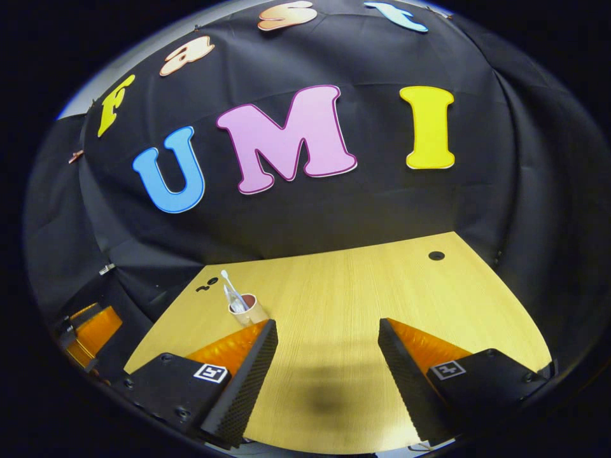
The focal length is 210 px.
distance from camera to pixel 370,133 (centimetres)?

48.2cm

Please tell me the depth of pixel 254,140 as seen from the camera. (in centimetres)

50.6cm

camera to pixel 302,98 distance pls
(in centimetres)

44.0cm

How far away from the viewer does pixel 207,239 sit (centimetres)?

74.5cm

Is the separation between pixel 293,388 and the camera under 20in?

yes

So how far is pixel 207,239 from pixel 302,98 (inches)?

25.5in

